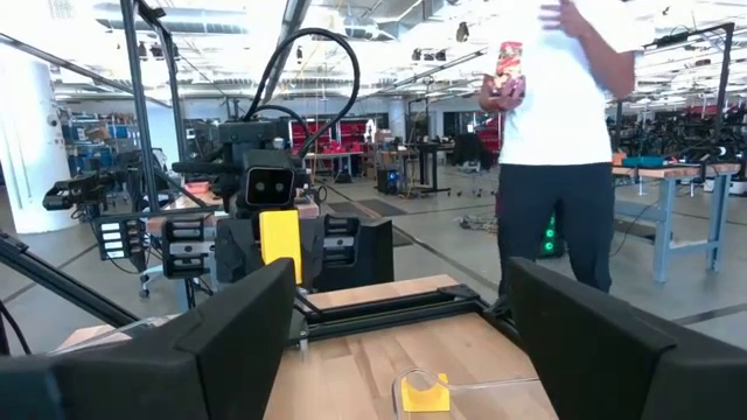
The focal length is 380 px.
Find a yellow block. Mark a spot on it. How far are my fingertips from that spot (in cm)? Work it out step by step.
Where the fingertips would meet: pixel (408, 270), depth ≈ 10.9 cm
Yellow block: pixel (278, 222), depth ≈ 30.2 cm
Ahead = object depth − fingertip depth = 30.2 − 10.9 = 19.3 cm
Right of the fingertips ≈ -8.6 cm
Down from the fingertips ≈ -0.6 cm
Straight-line distance = √(ahead² + right² + down²) = √(19.3² + (-8.6)² + (-0.6)²) = 21.1 cm
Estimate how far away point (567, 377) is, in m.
0.079
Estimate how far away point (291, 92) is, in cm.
521.3
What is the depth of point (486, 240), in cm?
376.6
